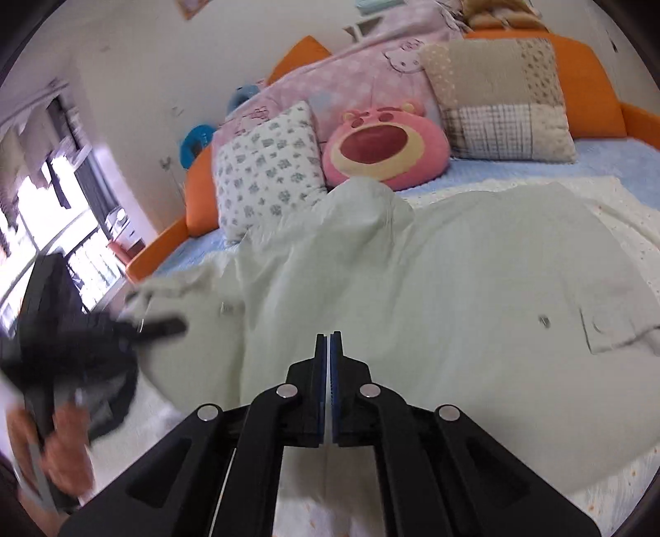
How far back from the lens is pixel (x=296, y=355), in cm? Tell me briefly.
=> The range from the camera to pixel (x=296, y=355) is 18 cm.
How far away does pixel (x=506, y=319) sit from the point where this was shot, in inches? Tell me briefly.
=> The distance between the lens and pixel (x=506, y=319) is 5 in.
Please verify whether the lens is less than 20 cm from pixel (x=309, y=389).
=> yes
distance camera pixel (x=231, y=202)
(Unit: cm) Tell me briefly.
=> Pixel (x=231, y=202) has a depth from the camera of 74 cm.
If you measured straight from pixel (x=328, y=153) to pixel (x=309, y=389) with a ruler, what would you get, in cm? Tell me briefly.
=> distance from pixel (x=328, y=153) to pixel (x=309, y=389) is roughly 67 cm
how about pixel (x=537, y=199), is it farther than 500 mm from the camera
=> no
